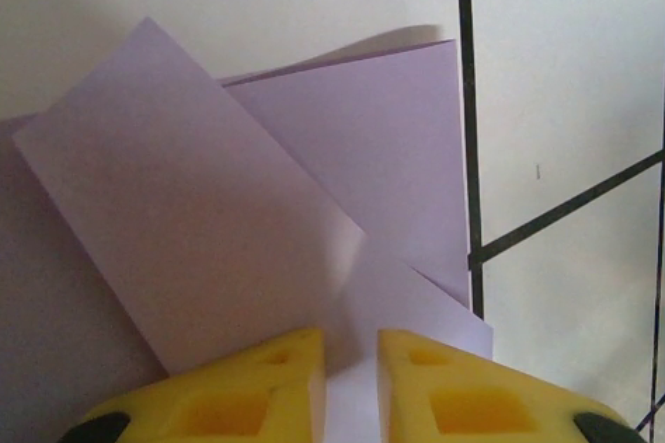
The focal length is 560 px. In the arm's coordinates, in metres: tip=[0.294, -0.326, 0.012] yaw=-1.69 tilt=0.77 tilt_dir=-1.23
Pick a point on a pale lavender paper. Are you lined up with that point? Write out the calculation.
Pale lavender paper: at (223, 248)
Spot straight below the gripper: (331, 346)
Offset right in the image ≈ -0.021 m
Offset up in the image ≈ 0.022 m
Image right, in the arm's axes = (cos(yaw), sin(yaw)) = (cos(-1.69), sin(-1.69)) = (-0.119, -0.993)
Image up, in the arm's axes = (-sin(yaw), cos(yaw)) = (0.993, -0.119)
Move = offset right * image right + offset up * image up = -0.021 * (-0.119, -0.993) + 0.022 * (0.993, -0.119) = (0.024, 0.018) m
Goal = tip + move = (0.294, -0.326) + (0.024, 0.018) = (0.318, -0.308) m
Distance to move = sqrt(0.024^2 + 0.018^2) = 0.030 m
Lined up (within 0.02 m)? 0.030 >= 0.02, so no
